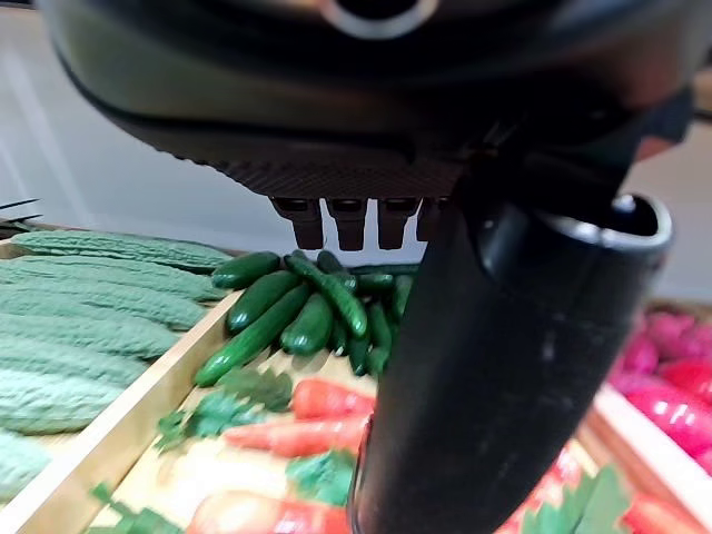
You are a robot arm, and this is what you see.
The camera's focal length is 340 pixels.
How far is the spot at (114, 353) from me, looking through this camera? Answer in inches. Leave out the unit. 12.6
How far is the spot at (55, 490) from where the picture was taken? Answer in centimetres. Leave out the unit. 17.9
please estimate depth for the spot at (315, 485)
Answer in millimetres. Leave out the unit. 223
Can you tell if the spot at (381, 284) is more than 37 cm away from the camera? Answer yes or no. Yes.
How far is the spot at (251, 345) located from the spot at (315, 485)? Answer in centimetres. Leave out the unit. 17.5
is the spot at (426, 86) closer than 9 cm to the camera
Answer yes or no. Yes.
